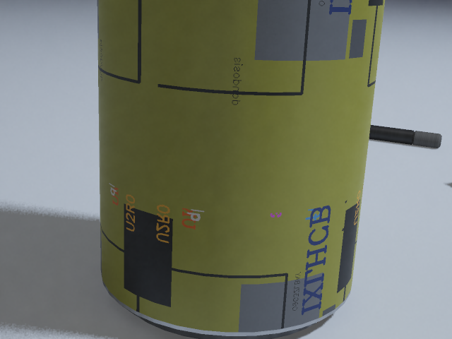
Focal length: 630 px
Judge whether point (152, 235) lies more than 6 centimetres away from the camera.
Yes.

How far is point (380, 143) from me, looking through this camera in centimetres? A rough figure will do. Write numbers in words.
Thirty-three centimetres.

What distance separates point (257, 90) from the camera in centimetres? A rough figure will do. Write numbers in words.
Twelve centimetres.

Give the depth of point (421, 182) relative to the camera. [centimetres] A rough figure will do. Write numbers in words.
Twenty-six centimetres.

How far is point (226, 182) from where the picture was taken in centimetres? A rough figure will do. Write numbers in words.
Thirteen centimetres.

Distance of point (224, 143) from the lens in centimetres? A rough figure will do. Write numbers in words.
Thirteen centimetres.

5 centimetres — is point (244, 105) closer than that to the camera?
No.

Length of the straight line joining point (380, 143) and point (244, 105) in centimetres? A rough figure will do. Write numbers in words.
Twenty-two centimetres.

